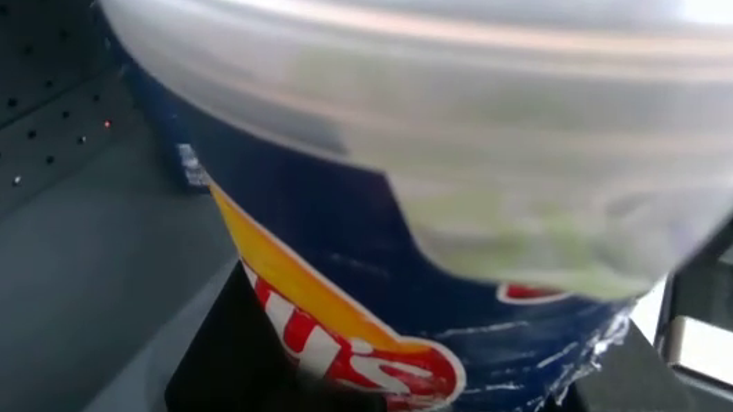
Depth to the spot at x=71, y=376, please. (Unit: centimeters) Roughly is fine. Number only. 23
How much distance separates the camera from the spot at x=122, y=119, in centimeters? Roughly is fine. Number only. 35
What depth would a depth sensor at the camera report for the spot at x=67, y=226, in centimeters? Roughly is fine. Number only. 30
I need to know which of the spot at x=690, y=324 and the spot at x=69, y=91 is farther from the camera. spot at x=690, y=324
Depth reading at the spot at x=103, y=224, in centimeters? Roughly is fine. Number only. 31
How far would I have to move to get from the spot at x=71, y=376 to the spot at x=24, y=64 in a straight line, in centimeters? Roughly is fine. Number only. 19
